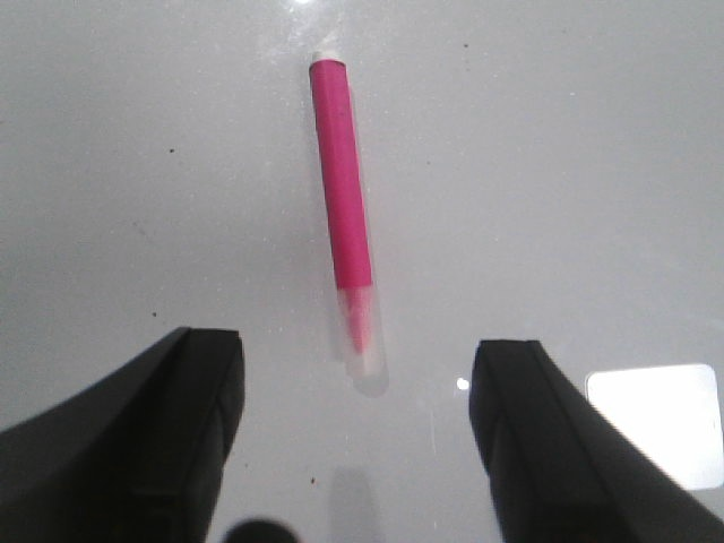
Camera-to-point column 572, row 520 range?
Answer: roughly 2.8 inches
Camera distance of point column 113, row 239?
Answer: roughly 9.6 inches
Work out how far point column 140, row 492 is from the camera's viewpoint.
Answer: roughly 2.9 inches
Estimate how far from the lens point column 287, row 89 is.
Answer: roughly 9.6 inches
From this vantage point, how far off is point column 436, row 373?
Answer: roughly 9.1 inches
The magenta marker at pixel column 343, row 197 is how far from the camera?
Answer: roughly 8.9 inches
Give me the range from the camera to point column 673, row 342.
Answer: roughly 8.9 inches
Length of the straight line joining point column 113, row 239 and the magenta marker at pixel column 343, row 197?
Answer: roughly 4.1 inches
